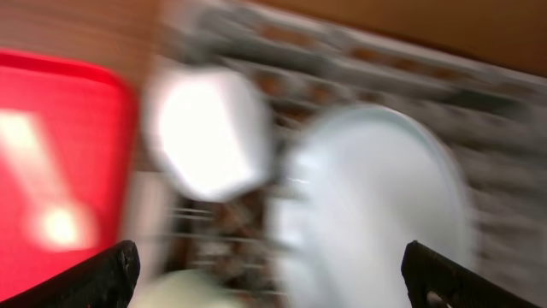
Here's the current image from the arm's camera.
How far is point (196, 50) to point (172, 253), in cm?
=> 20.8 cm
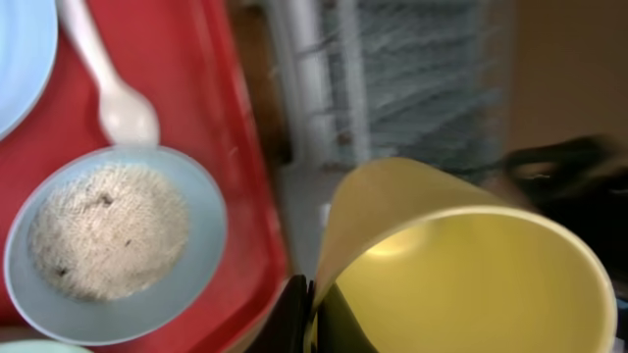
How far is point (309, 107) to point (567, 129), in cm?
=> 69.9 cm
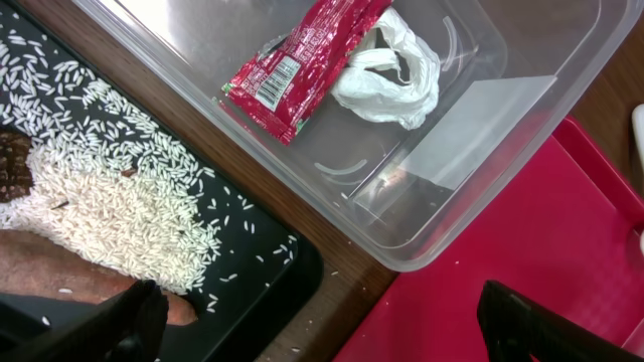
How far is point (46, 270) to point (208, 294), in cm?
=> 9.6 cm
